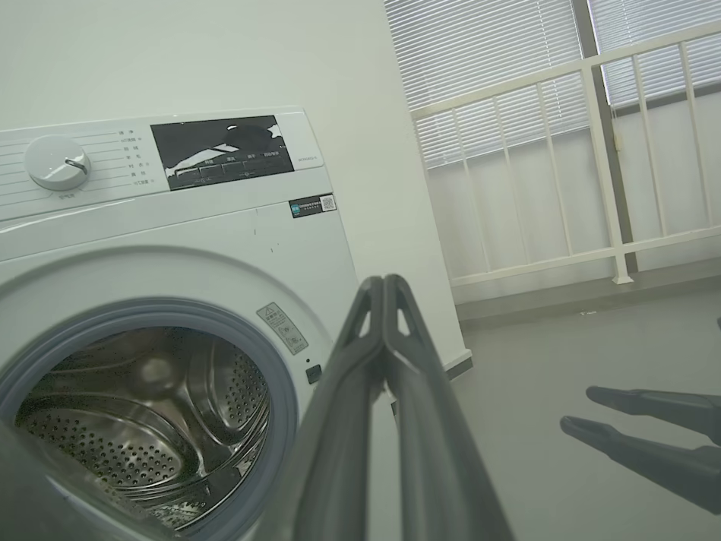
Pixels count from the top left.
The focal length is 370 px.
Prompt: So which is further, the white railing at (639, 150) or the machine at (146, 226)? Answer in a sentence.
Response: The white railing is further away.

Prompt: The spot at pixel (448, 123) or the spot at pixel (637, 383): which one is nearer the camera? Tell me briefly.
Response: Looks like the spot at pixel (637, 383).

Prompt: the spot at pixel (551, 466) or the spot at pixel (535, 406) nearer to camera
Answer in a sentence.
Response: The spot at pixel (551, 466) is closest.

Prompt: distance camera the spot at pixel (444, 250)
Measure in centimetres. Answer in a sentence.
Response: I'd say 204.1 cm.

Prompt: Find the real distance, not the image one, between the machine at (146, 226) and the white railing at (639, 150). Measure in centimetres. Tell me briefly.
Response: About 197.2 cm, straight-line.

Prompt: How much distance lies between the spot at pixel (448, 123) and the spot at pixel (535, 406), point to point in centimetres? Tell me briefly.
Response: Close to 142.4 cm.

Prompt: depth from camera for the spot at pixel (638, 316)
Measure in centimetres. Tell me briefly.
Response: Maybe 138.9 cm.

